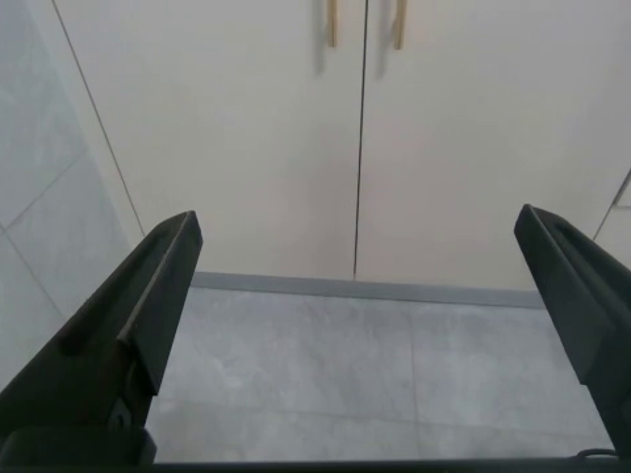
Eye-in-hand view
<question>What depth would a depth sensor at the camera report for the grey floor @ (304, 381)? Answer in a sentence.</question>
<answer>Seen from the camera, the grey floor @ (304, 381) lies at a depth of 84.8 cm.</answer>
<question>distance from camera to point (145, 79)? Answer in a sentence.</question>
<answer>Looking through the camera, point (145, 79) is about 62.8 cm away.</answer>
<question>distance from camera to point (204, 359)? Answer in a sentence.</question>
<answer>The camera's distance to point (204, 359) comes out to 89.8 cm.</answer>
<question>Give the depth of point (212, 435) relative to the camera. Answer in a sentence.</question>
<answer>The depth at point (212, 435) is 78.2 cm.</answer>
